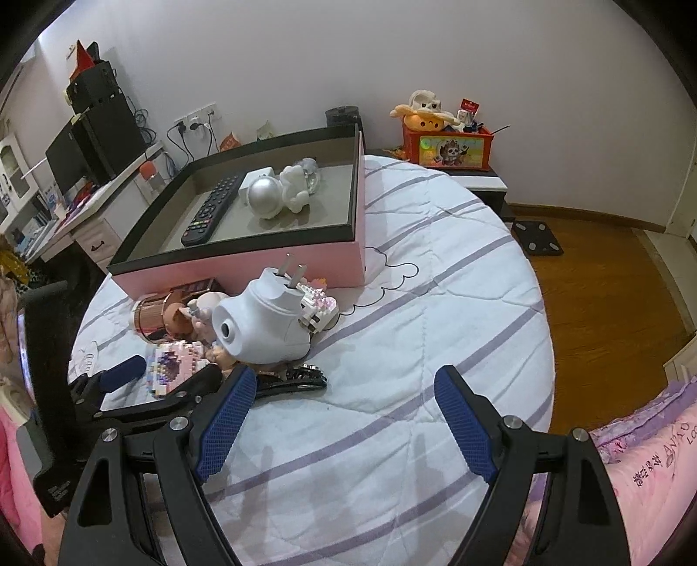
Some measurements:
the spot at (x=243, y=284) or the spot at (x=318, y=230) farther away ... spot at (x=243, y=284)
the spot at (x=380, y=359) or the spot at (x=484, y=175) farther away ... spot at (x=484, y=175)
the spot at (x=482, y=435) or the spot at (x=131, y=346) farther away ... spot at (x=131, y=346)
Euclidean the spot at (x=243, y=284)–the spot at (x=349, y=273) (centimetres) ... 9.2
